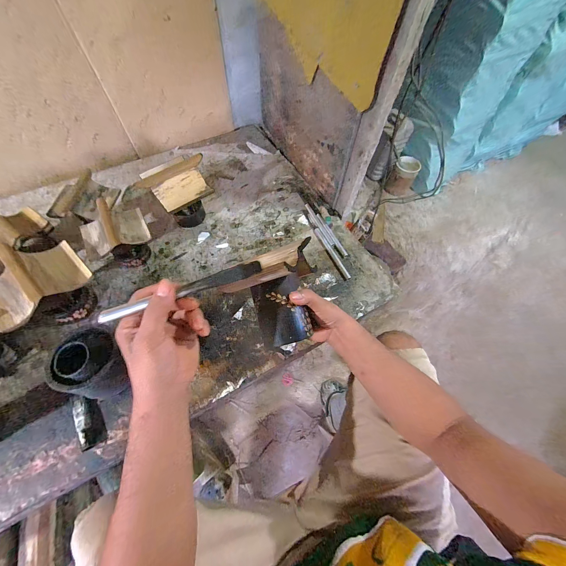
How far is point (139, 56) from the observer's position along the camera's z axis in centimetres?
57.3

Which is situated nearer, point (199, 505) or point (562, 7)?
point (199, 505)

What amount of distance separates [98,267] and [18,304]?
0.168m

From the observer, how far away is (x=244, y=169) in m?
0.723

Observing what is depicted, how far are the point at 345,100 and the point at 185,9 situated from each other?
44.8 cm

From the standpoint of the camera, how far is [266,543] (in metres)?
0.393

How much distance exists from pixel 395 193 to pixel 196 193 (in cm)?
79.4

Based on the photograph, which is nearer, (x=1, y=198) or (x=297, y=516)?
(x=297, y=516)

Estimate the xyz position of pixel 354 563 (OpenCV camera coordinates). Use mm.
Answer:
(77, 303, 260)

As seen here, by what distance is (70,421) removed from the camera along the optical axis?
41.5cm

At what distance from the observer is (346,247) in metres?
0.607

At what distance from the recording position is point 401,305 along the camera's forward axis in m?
0.945

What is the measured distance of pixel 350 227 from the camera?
0.789 meters

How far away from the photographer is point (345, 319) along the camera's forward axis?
1.283 feet

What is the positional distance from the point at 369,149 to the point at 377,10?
0.191 metres

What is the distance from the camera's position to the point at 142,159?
0.734 m

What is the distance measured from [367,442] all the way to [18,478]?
570 millimetres

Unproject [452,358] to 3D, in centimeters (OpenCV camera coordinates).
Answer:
(71.0, 31.5, 100.4)

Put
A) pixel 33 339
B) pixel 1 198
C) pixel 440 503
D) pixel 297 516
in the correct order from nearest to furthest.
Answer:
pixel 440 503
pixel 297 516
pixel 33 339
pixel 1 198

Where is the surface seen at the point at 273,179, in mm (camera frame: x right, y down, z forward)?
(-28, -303, 705)

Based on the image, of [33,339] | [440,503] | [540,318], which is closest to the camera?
[440,503]

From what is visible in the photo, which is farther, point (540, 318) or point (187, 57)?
point (540, 318)

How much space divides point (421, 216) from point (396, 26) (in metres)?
0.719
